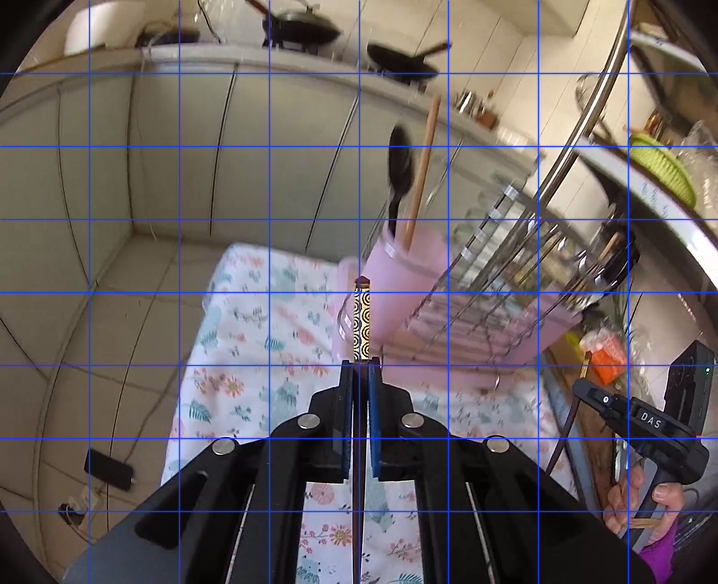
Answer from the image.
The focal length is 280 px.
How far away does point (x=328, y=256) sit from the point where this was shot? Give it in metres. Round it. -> approx. 1.13 m
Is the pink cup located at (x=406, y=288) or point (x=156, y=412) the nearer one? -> the pink cup located at (x=406, y=288)
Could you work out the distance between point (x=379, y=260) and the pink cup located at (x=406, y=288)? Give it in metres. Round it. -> approx. 0.03 m
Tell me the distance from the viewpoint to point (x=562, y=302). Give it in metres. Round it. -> approx. 0.26 m
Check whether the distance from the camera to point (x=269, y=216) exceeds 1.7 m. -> no
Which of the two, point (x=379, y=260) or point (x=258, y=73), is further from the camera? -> point (x=258, y=73)
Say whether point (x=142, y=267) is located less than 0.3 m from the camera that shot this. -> no
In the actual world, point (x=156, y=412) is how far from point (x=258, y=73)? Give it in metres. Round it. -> approx. 0.98 m
